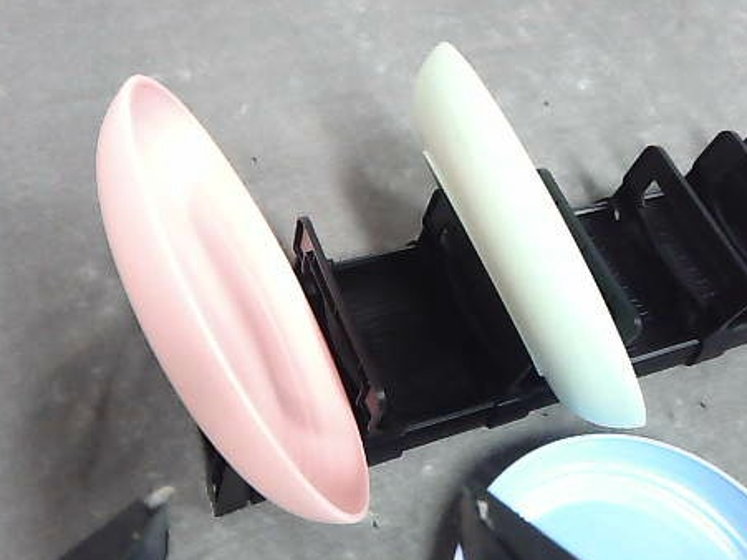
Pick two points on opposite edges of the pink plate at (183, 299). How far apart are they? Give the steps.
Actual size ≈ 16.3 cm
Edge pixels: (119, 92), (322, 521)
Apparent size = √((322 - 119)² + (521 - 92)²) = 475 px
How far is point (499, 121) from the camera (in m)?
0.277
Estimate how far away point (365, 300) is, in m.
0.437
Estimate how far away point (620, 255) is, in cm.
48.0
